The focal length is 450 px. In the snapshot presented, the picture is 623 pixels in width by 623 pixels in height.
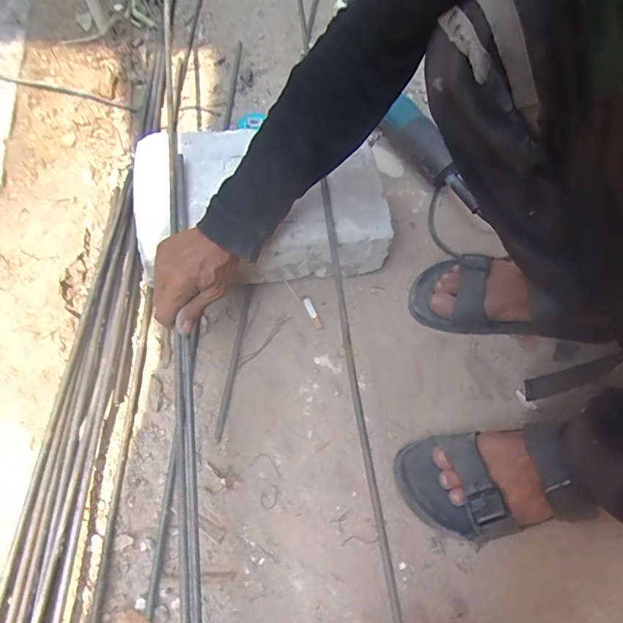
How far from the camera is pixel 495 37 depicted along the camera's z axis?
11.58 inches

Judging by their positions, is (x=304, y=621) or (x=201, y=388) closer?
(x=304, y=621)

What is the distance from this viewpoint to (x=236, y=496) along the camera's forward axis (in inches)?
20.45

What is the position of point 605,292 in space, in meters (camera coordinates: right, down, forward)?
(0.300, -0.020, 0.464)

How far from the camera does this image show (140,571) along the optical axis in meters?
0.483

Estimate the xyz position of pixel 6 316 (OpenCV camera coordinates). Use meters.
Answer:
(-0.376, 0.007, 0.560)

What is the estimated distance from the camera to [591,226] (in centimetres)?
39.4

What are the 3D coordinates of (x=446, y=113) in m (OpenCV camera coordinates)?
(0.107, -0.157, 0.361)

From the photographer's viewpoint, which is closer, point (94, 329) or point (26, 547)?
point (26, 547)

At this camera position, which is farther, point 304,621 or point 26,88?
point 26,88

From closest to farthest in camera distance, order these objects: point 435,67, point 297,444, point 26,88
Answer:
point 435,67 < point 297,444 < point 26,88

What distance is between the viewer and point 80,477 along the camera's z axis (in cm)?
48.4

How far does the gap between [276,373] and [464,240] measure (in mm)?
350

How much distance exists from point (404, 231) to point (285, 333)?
24.7cm

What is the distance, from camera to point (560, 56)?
292 mm

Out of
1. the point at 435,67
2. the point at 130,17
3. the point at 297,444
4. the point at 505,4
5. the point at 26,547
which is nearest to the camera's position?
the point at 505,4

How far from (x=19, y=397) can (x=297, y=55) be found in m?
0.758

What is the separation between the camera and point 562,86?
0.303 metres

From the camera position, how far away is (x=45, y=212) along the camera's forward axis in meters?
0.651

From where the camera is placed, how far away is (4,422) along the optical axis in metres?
0.500

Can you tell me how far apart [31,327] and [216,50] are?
0.644m

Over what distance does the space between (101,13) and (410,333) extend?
2.761ft

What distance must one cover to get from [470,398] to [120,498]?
431 millimetres
